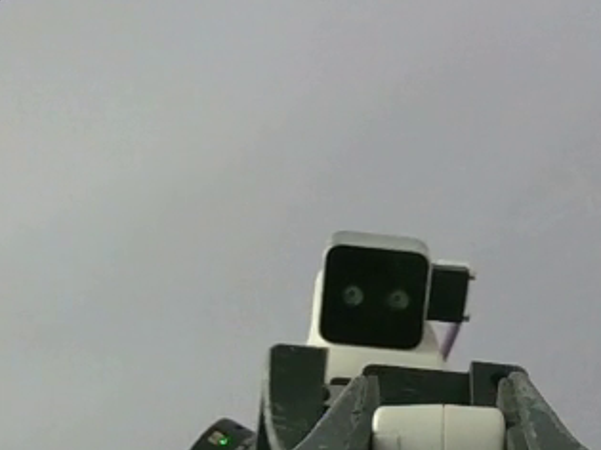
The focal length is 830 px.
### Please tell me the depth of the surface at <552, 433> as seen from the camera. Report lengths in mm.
About 106 mm.

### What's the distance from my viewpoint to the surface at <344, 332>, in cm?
It's 32.8 cm away.

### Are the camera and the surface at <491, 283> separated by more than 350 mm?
Yes.

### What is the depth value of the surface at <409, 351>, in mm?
It's about 327 mm away.

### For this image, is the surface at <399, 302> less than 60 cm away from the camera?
Yes.

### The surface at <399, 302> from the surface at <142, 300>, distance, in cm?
About 55.3 cm apart.

